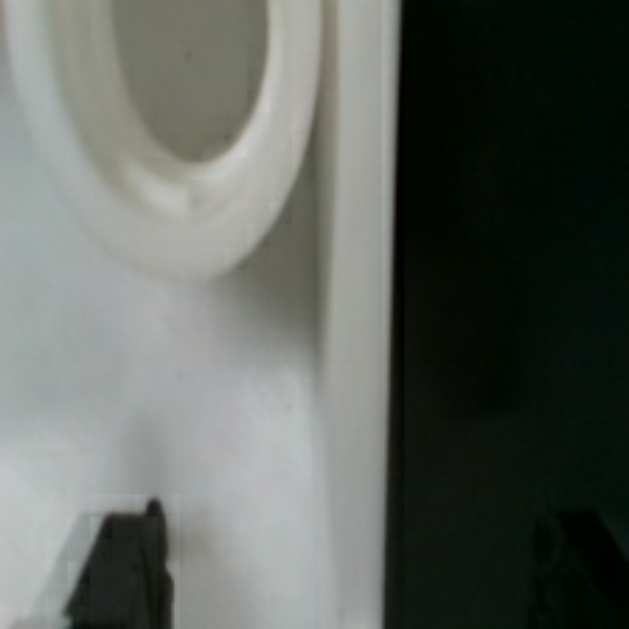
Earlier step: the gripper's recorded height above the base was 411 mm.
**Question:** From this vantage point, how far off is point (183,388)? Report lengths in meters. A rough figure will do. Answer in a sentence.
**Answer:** In this image, the depth of point (183,388) is roughly 0.09 m.

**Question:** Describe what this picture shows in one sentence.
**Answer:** A close-up, blurry view of a white tray-like surface with a raised oval ring and a straight raised edge, beside a very dark area, with dark gripper tips at the bottom.

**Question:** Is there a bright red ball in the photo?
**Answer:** No, there isn't.

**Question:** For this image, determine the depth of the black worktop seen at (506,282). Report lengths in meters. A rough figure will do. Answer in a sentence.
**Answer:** The black worktop seen at (506,282) sits 0.09 m from the camera.

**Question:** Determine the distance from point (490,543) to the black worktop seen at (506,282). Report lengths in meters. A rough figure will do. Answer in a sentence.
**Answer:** From point (490,543) to the black worktop seen at (506,282) it is 0.04 m.

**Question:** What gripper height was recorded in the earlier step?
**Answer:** 411 mm

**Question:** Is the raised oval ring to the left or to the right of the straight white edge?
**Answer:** Left

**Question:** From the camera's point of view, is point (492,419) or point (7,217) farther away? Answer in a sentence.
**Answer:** Given point (7,217) and point (492,419), the farther one from the lens is point (492,419).

